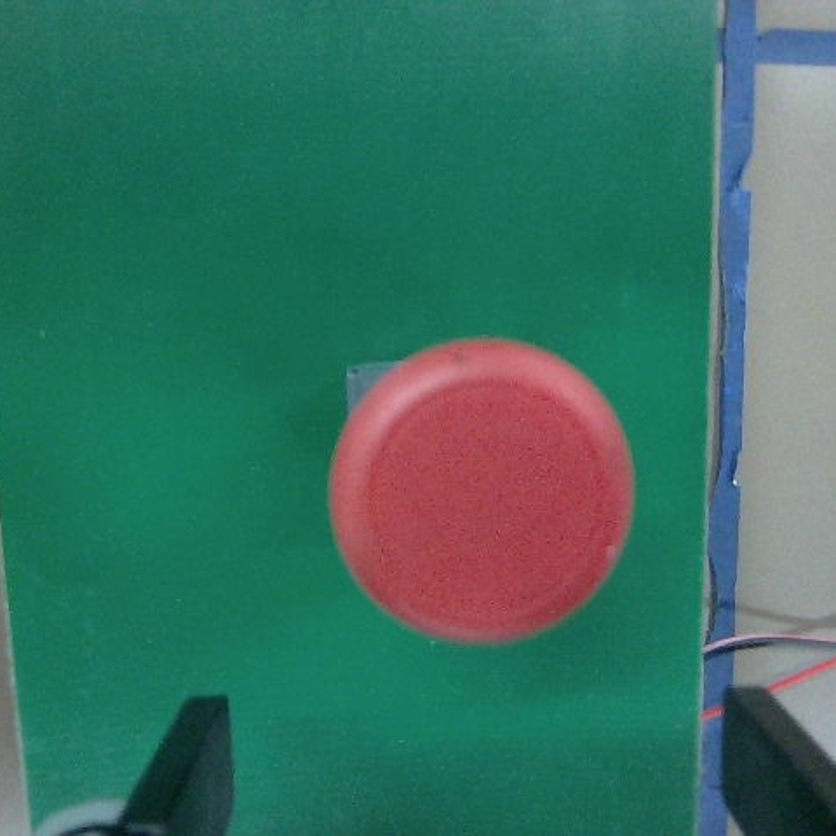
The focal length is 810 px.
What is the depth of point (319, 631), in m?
0.17
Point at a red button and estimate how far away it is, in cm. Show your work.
Pixel: (483, 486)
Endpoints: (331, 491), (633, 491)
Apparent size = 633 - 331 = 302 px
Real size ≈ 5.8 cm
Depth = focal length × real size / apparent size = 810 × 5.8 / 302 = 15.6 cm
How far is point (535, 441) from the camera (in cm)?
14.3
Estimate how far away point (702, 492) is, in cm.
17.6
